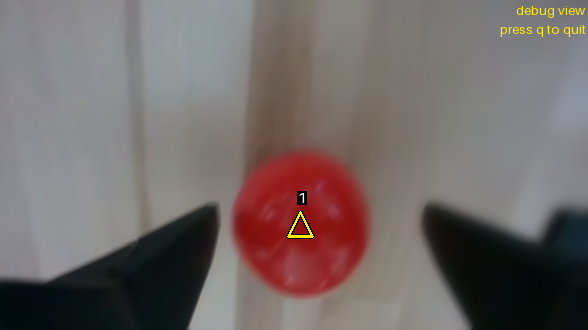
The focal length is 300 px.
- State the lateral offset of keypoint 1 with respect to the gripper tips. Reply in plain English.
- Approximately 0.009 meters left.
